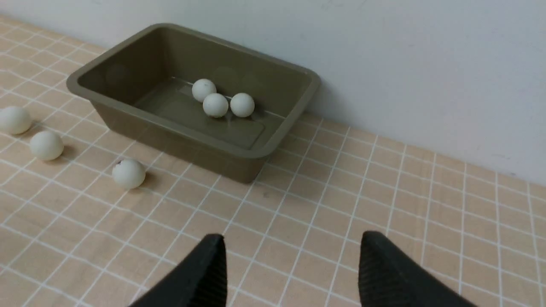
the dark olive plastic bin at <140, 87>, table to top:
4 inches.
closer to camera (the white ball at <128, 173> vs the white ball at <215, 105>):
The white ball at <128, 173>.
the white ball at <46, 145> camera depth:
21 inches.
